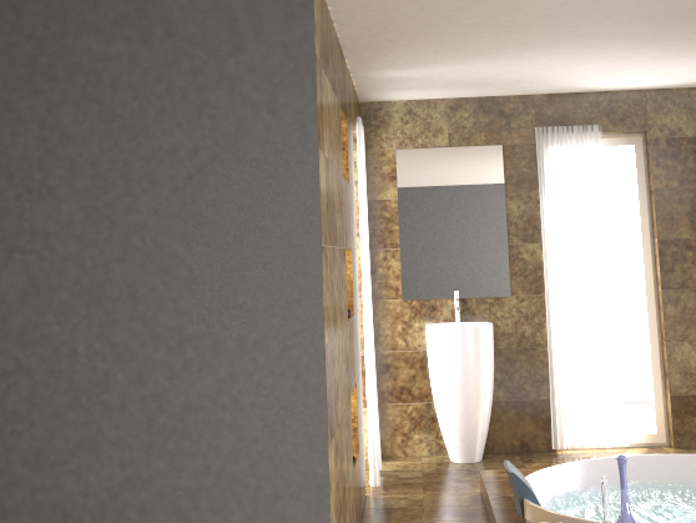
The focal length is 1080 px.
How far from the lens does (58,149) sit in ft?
13.3

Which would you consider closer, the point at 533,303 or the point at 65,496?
the point at 65,496

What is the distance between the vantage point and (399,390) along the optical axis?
7794mm

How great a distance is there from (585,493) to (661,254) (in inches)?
90.6

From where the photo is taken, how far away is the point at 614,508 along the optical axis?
223 inches

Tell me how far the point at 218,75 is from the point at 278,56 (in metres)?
0.24

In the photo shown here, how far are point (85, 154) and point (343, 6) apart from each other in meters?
1.41

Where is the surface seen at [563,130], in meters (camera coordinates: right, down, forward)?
(1.55, -0.94, 7.70)

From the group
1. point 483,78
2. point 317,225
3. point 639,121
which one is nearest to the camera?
point 317,225

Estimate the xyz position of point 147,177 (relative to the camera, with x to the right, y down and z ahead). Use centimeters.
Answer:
(-75, -31, 402)

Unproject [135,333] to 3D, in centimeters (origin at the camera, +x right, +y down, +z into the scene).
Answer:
(-78, 26, 403)

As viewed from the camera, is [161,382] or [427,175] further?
[427,175]

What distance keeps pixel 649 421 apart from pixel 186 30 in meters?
6.31

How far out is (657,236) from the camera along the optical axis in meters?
7.68

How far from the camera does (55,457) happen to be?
4.05 m

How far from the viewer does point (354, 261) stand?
6.29 metres

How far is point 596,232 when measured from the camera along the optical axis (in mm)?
7673

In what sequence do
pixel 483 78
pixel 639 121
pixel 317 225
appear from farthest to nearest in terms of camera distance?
1. pixel 639 121
2. pixel 483 78
3. pixel 317 225

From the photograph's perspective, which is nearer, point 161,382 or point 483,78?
point 161,382

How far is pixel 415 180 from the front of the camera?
25.5ft

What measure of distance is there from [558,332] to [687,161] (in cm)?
153

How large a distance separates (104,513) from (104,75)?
5.20 feet

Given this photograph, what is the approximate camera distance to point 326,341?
159 inches
